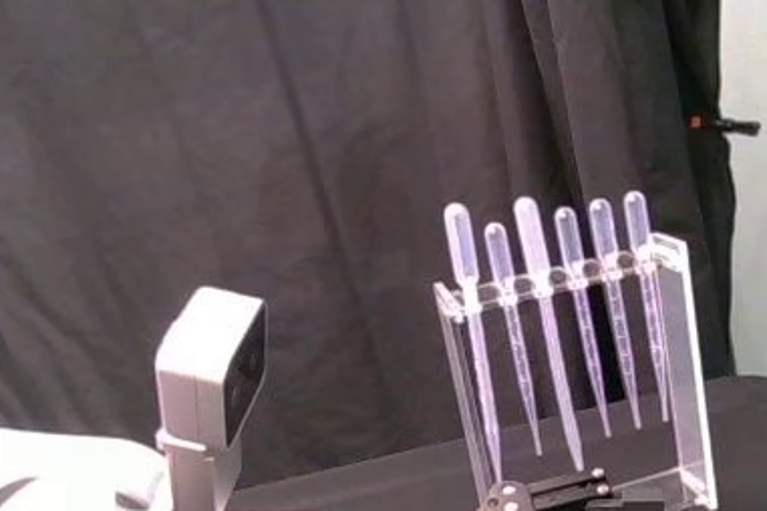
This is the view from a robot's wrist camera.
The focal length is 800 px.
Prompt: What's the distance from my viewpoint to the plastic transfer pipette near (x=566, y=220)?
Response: 0.498 meters

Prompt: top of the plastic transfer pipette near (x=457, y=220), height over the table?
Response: 0.240 meters

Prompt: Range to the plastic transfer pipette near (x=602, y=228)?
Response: 0.504 meters

